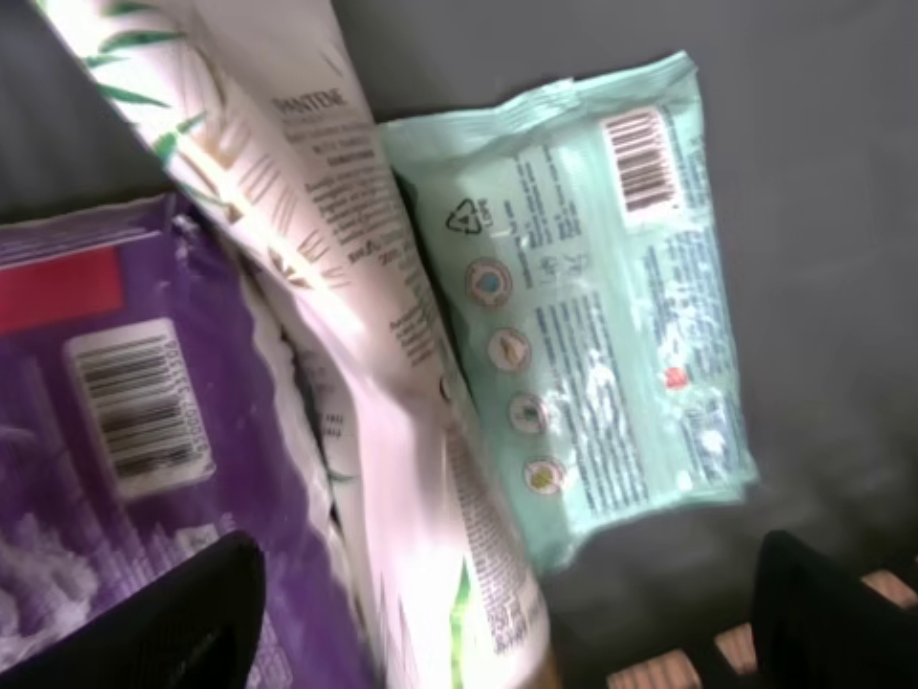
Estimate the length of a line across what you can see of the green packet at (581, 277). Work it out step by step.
True size ≈ 12.3 cm
Opposite edges: (536, 91), (640, 513)
Size in the image = sqrt((640 - 536)^2 + (513 - 91)^2) = 435 px
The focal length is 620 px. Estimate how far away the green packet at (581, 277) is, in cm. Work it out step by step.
Depth = focal length * true size / size in the image = 620 * 12.3 / 435 = 17.5 cm
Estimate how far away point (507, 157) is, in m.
0.164
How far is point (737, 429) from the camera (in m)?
0.184
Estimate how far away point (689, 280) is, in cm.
17.3
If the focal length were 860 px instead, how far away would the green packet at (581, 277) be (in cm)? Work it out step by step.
Depth = focal length * true size / size in the image = 860 * 12.3 / 435 = 24.3 cm
